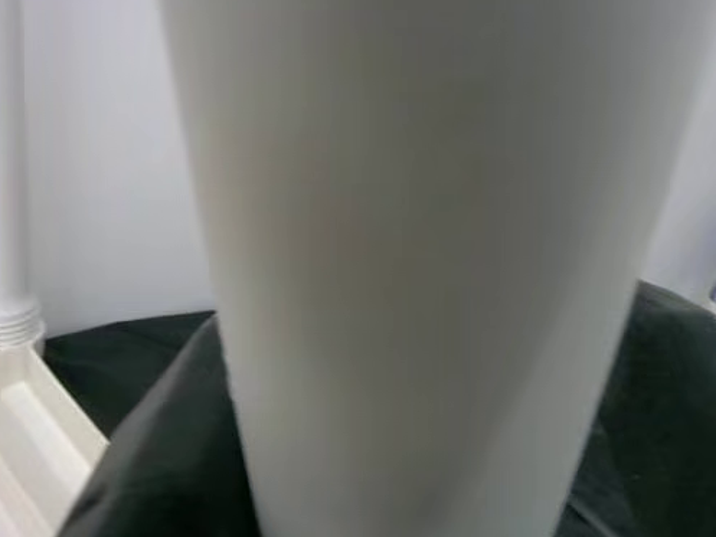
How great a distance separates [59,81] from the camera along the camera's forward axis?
1.505ft

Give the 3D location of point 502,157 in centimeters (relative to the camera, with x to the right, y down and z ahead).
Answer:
(1.3, -1.0, 5.0)

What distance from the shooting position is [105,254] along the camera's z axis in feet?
1.771

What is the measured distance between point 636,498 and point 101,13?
49.8 cm

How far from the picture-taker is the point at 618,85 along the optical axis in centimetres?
4.9

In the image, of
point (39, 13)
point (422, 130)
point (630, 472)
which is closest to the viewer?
point (422, 130)

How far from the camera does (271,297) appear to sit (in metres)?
0.062

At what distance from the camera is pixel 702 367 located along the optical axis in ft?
0.207

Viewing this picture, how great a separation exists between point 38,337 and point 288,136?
1.634ft

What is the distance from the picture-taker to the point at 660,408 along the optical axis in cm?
6.7

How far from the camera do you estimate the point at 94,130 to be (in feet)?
1.594

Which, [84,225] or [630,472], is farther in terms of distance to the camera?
[84,225]

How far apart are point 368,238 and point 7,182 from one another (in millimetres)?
479

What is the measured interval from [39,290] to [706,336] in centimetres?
54.8

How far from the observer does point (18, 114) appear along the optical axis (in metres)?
0.434

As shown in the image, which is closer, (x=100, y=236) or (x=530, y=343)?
(x=530, y=343)

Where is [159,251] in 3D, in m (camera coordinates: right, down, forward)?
(-0.188, -0.016, 0.571)

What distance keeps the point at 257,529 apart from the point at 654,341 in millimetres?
51

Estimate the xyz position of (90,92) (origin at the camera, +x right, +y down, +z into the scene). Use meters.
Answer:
(-0.210, -0.138, 0.473)

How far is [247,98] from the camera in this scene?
0.178ft

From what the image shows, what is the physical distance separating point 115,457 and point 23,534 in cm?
38.2

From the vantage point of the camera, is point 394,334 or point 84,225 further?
point 84,225

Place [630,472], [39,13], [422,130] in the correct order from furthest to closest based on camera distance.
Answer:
1. [39,13]
2. [630,472]
3. [422,130]
